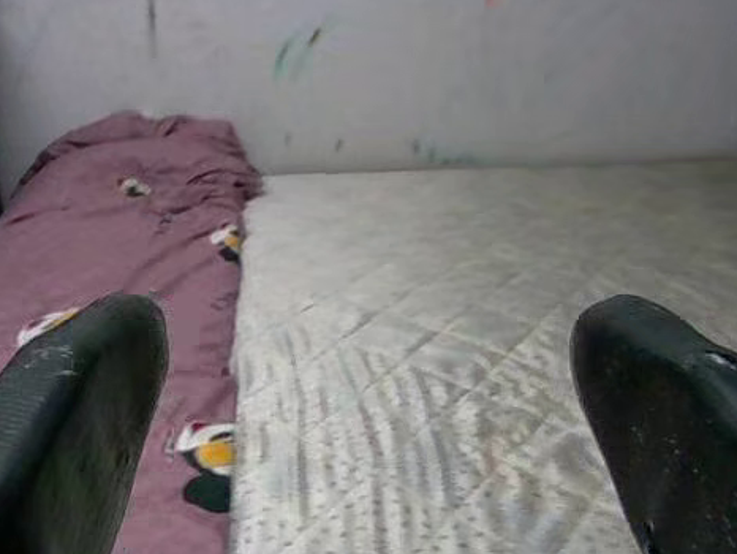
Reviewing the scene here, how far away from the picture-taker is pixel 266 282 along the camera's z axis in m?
0.980

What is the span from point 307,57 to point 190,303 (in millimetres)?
720

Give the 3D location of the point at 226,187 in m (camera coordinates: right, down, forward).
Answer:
(-0.275, -0.173, 1.232)

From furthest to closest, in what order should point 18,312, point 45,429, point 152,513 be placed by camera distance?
point 18,312
point 152,513
point 45,429

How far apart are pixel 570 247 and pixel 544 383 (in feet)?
1.354

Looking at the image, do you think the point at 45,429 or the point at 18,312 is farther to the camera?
the point at 18,312

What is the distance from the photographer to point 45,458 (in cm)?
5.9

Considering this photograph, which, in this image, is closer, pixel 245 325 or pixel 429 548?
pixel 429 548

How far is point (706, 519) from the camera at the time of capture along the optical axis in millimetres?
70

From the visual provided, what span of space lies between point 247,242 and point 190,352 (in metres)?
0.375

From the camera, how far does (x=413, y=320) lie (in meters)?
0.887

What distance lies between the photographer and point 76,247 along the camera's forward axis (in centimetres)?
100.2

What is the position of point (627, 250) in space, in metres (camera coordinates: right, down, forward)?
(0.435, -0.044, 1.113)

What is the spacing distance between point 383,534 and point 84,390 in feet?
1.769

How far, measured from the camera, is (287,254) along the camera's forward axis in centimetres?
107.5

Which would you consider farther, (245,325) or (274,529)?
(245,325)

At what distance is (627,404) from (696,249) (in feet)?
3.797

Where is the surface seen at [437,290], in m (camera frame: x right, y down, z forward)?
(0.101, 0.020, 0.968)

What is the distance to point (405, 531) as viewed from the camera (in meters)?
0.566

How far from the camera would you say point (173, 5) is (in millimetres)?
1293

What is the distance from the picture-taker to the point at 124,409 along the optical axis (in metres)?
0.083

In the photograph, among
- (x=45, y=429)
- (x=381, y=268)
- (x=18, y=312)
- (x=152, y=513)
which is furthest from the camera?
(x=381, y=268)

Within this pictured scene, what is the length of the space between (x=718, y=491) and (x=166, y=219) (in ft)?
3.670
